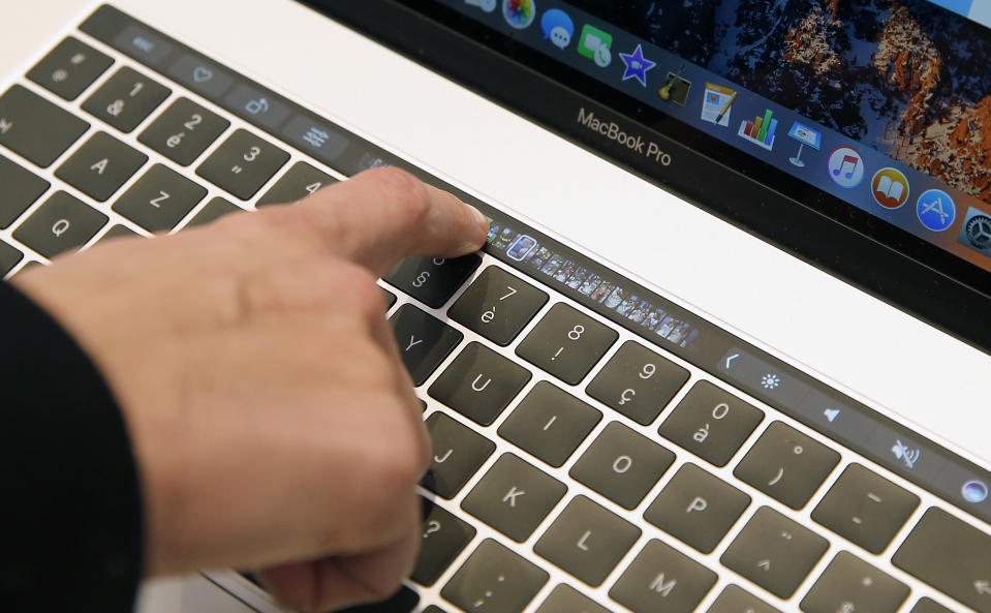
What's the depth of the number key at pixel (638,382) in this frame?
13.4 in

Can I get the width of the number key at pixel (638,382)?
0.7 in

